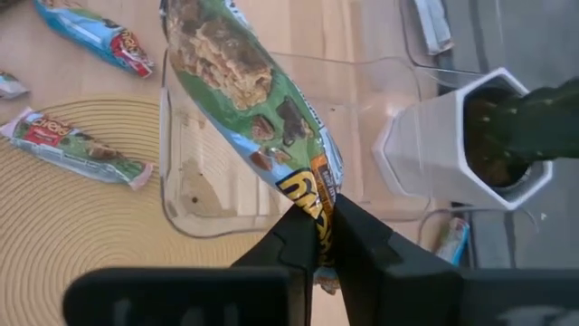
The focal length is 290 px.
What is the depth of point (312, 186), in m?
0.086
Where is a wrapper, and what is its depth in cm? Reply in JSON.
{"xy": [42, 136], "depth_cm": 26.6}
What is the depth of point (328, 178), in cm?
9.0
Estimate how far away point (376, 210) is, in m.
0.392
